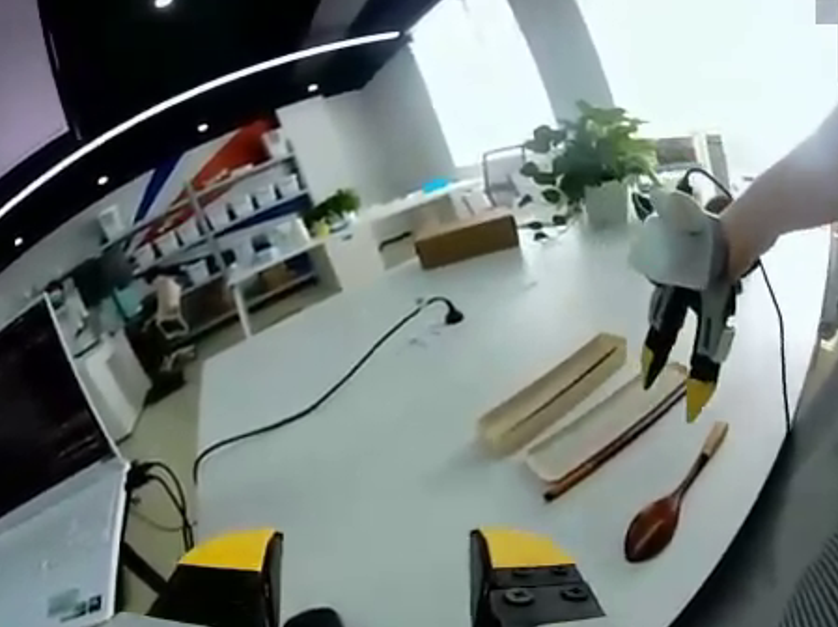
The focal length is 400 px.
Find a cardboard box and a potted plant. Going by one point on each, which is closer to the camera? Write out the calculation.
Cardboard box: at (450, 243), depth ≈ 110.3 cm
Potted plant: at (596, 152), depth ≈ 89.5 cm
Compare the depths: 89.5 < 110.3
Closer to the camera: potted plant
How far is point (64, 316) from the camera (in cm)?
317.2
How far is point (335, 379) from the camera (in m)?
0.717
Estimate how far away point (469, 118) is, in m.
3.544
